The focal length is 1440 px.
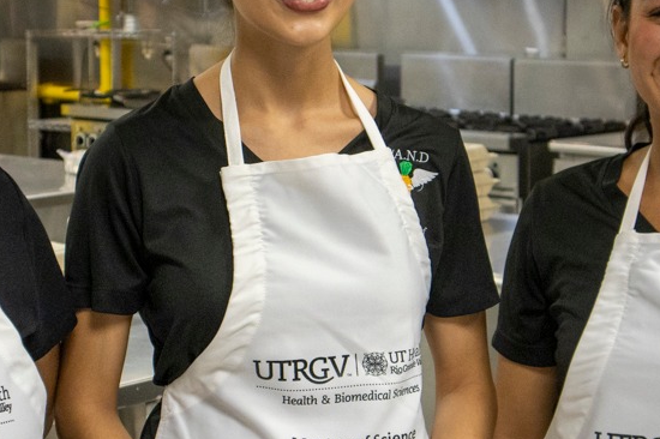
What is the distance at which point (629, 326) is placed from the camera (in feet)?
4.84

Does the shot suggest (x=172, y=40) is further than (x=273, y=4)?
Yes

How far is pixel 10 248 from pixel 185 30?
17.9ft

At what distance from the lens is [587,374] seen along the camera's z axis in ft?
4.86

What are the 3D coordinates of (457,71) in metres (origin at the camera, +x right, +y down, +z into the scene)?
(0.51, -0.59, 5.78)

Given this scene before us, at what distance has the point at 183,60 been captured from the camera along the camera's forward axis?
671 centimetres

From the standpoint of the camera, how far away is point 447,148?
5.16ft

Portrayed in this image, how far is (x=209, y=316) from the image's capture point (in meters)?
1.46

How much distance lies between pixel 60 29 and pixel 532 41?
8.84 ft

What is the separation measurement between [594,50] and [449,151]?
3.99 metres

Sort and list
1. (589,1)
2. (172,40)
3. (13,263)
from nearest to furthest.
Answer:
(13,263) < (589,1) < (172,40)

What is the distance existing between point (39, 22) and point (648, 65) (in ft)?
21.3

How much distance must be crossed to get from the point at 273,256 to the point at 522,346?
294 mm

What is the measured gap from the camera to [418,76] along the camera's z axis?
5905 mm

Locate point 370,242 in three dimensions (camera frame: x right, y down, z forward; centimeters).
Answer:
(4, 2, 151)

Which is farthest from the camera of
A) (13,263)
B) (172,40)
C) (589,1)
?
(172,40)

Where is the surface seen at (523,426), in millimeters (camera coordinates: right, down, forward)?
(211, 226, 1578)

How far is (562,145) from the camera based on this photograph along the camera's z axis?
4.76m

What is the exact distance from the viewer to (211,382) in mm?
1476

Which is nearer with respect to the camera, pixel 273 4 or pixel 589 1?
pixel 273 4

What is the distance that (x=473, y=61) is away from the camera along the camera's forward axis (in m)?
5.73

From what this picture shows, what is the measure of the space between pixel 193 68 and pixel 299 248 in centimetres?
506
